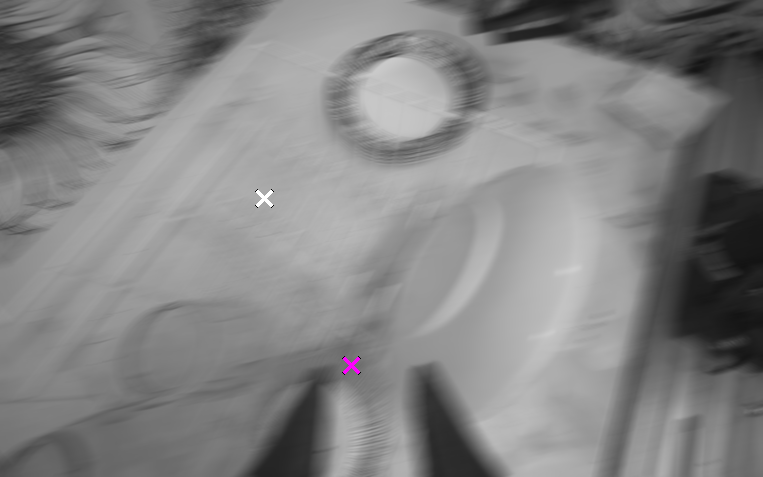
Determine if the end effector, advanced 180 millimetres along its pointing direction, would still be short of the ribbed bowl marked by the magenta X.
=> Nope
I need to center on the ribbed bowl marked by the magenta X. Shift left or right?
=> Left
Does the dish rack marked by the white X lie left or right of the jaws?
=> Left
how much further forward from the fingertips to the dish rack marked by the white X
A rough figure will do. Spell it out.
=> Two hundred eighty-five millimetres
